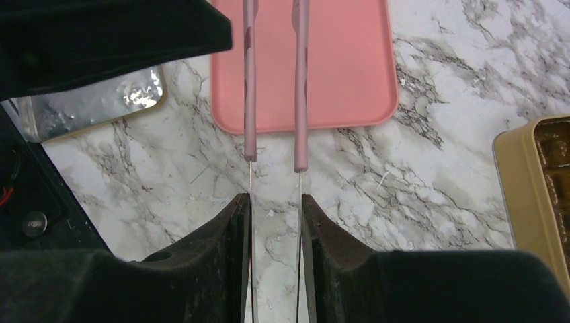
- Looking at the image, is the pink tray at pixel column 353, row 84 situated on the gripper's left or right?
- Right, as far as I can tell.
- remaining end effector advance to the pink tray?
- Looks like 21.7 cm.
